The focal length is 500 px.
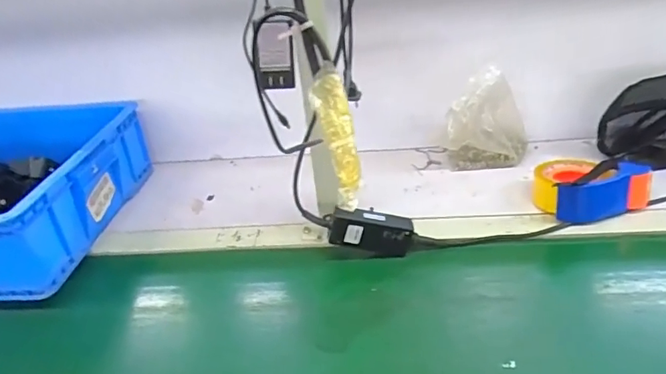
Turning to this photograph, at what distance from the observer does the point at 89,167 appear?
0.777 m

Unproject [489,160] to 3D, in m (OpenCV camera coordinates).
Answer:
(0.282, -0.048, 0.899)

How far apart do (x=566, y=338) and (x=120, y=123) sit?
0.795 m

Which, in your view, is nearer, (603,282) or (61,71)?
(603,282)

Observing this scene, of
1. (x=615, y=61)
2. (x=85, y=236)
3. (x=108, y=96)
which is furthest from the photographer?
(x=108, y=96)

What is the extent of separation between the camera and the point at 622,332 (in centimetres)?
56.6

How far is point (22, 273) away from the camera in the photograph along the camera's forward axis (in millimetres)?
688

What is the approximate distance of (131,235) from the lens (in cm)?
81.2

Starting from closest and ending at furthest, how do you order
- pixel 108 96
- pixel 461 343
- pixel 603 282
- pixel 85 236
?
pixel 461 343
pixel 603 282
pixel 85 236
pixel 108 96

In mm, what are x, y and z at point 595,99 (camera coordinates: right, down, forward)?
(488, -163, 924)

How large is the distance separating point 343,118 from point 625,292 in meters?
0.550

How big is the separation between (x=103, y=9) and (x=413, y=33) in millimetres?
1190

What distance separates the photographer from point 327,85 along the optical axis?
254 millimetres

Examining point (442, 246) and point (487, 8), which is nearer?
point (442, 246)

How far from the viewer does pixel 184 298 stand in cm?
79.9

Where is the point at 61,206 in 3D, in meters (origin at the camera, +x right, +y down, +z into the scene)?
(-0.398, 0.029, 0.730)

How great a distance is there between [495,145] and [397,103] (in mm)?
203

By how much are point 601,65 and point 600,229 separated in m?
0.338

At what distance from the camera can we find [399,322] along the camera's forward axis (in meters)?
0.621

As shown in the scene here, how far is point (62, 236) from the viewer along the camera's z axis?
28.91 inches

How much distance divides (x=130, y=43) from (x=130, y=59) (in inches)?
2.13

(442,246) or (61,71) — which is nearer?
(442,246)

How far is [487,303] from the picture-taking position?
2.083ft
